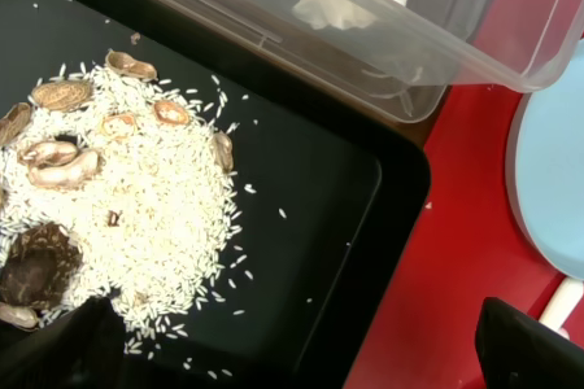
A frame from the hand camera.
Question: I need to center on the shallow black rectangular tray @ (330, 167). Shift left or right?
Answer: right

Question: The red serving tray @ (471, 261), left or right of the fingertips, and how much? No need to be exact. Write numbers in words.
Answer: twelve centimetres right

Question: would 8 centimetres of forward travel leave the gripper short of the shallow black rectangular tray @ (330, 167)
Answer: yes

